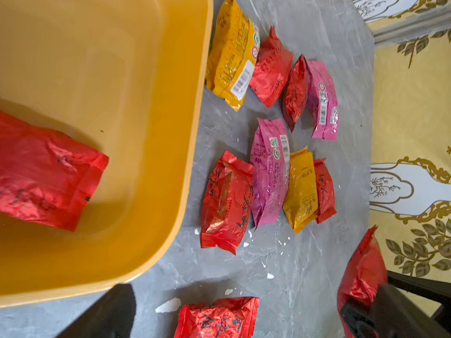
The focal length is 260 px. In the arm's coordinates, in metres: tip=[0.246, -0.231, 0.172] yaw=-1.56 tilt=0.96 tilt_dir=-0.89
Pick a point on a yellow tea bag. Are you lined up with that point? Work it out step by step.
Yellow tea bag: pixel (300, 204)
Where the gripper would land if it went straight down: (100, 233)
Gap right in the image ~ 0.253 m
Gap up in the image ~ 0.000 m
Image right, in the arm's axes = (cos(yaw), sin(yaw)) = (cos(-1.56), sin(-1.56)) = (0.011, -1.000)
Image up, in the arm's axes = (-sin(yaw), cos(yaw)) = (1.000, 0.011)
Move = gap right * image right + gap up * image up = 0.253 * (0.011, -1.000) + 0.000 * (1.000, 0.011) = (0.003, -0.253) m
New position = tip + move = (0.246, -0.231) + (0.003, -0.253) = (0.249, -0.484) m
Length of the move = sqrt(0.003**2 + (-0.253)**2) = 0.253 m
Lined up (within 0.02 m)? 0.253 >= 0.02, so no
